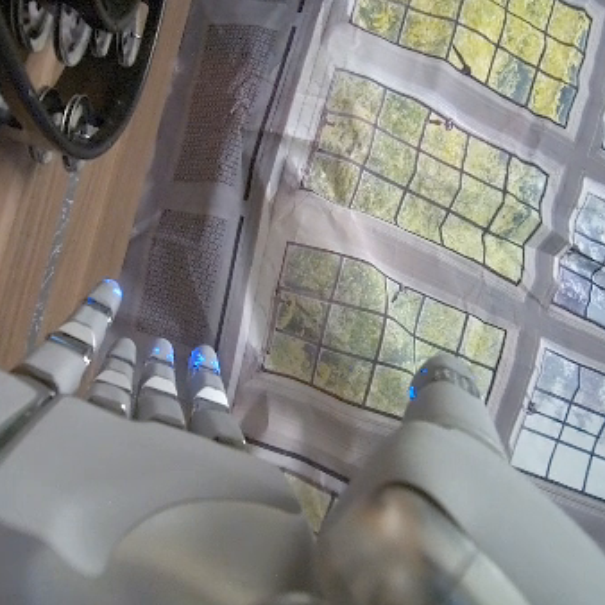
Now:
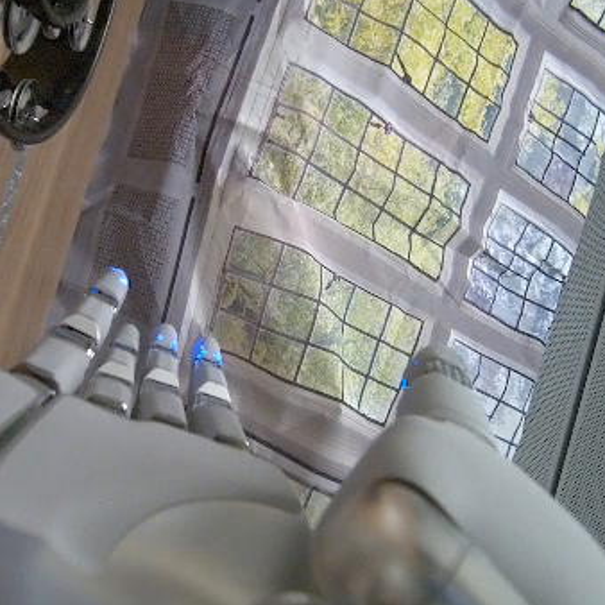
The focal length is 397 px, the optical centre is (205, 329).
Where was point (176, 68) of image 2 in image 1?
[218, 89]
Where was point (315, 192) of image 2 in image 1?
[373, 199]
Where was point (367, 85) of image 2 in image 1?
[423, 81]
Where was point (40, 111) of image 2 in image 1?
[91, 129]
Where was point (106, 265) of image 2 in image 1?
[156, 292]
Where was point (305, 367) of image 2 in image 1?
[375, 388]
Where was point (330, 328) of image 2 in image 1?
[400, 344]
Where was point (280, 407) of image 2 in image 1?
[349, 433]
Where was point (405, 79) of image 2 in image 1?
[464, 71]
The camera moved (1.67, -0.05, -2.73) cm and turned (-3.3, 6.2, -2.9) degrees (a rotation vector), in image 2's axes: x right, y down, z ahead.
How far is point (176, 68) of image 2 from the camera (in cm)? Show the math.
In image 1: (218, 89)
Lens distortion: small, but non-square pixels can throw off triangulation
Estimated depth ≈ 55.3 cm
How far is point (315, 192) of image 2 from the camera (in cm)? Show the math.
In image 1: (373, 199)
Lens distortion: small, but non-square pixels can throw off triangulation
Estimated depth ≈ 56.2 cm
